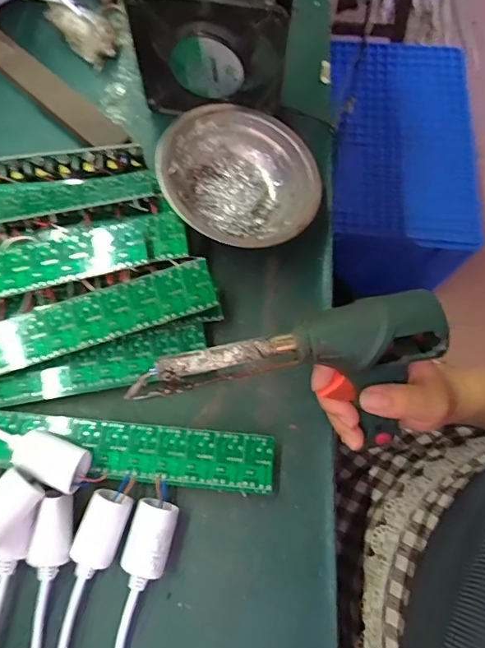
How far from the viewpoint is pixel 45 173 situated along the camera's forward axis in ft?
1.259

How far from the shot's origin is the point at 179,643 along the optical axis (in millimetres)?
311

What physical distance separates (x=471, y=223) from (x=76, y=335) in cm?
86.9

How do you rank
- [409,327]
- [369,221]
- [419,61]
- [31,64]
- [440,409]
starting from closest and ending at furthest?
1. [409,327]
2. [440,409]
3. [31,64]
4. [369,221]
5. [419,61]

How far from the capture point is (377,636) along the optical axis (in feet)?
1.212

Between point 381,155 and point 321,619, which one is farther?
point 381,155

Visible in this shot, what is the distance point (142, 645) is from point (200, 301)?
23.3 cm

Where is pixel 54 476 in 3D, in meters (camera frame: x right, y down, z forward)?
(-0.124, 0.100, 0.303)

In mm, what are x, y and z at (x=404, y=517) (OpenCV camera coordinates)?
(132, 157, 393)

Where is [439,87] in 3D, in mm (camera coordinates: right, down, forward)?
(427, -516, 1034)

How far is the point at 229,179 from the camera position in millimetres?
405

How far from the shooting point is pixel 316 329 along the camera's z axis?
0.277 meters

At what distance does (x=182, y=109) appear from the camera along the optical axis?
42.9cm

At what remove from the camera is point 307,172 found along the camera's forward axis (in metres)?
0.390

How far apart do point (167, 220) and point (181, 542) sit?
0.765 feet

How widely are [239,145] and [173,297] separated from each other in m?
0.161

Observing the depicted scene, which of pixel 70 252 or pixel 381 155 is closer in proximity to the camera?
pixel 70 252

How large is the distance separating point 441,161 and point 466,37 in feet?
2.666

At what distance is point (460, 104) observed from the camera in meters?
1.021

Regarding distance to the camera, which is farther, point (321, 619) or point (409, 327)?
point (321, 619)

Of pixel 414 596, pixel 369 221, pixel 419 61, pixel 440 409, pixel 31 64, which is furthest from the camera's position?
pixel 419 61

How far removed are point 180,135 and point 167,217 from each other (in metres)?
0.072

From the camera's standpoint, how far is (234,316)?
0.377 metres
